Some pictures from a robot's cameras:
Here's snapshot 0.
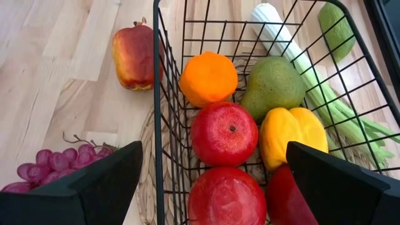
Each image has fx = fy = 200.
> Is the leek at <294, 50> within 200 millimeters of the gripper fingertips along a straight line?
no
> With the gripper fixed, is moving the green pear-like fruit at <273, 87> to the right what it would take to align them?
no
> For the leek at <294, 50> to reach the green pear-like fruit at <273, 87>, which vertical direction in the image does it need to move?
down
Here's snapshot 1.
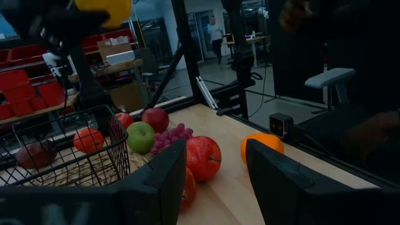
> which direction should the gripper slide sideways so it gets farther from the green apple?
right
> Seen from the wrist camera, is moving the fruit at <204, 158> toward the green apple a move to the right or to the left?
left
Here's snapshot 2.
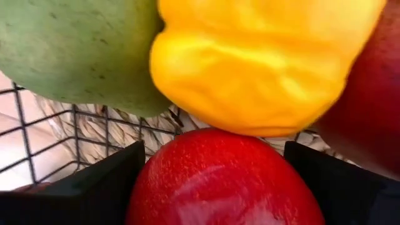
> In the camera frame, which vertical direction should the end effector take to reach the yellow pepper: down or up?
up
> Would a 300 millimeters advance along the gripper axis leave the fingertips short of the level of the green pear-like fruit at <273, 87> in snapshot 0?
no
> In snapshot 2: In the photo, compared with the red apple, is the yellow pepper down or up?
up
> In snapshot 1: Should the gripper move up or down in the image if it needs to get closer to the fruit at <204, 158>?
down
